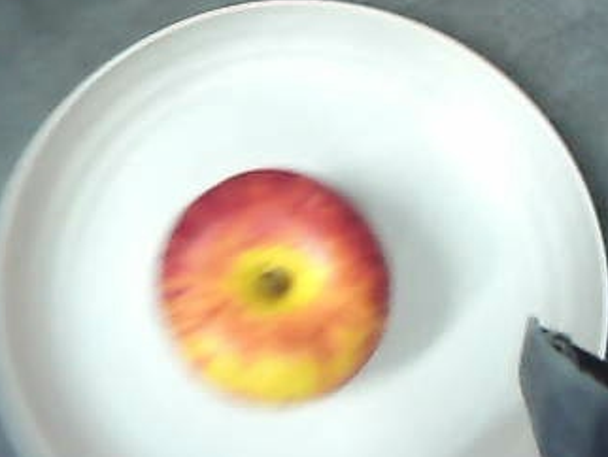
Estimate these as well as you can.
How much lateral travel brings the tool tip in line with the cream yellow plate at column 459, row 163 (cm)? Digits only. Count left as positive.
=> -7.3
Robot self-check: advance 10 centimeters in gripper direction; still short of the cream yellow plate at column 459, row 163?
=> yes
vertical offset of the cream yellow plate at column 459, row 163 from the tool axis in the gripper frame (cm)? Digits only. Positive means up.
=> -2.8
